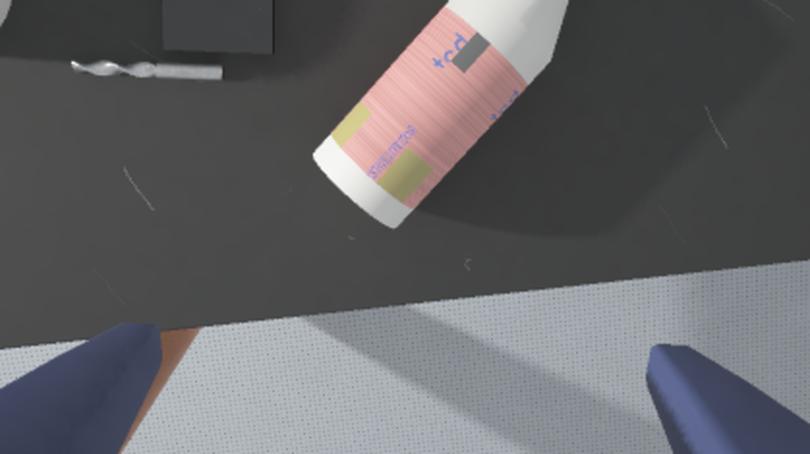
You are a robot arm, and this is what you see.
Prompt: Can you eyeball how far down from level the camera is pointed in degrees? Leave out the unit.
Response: 77

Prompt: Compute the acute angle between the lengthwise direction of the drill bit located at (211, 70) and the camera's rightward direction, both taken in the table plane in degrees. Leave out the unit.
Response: 2

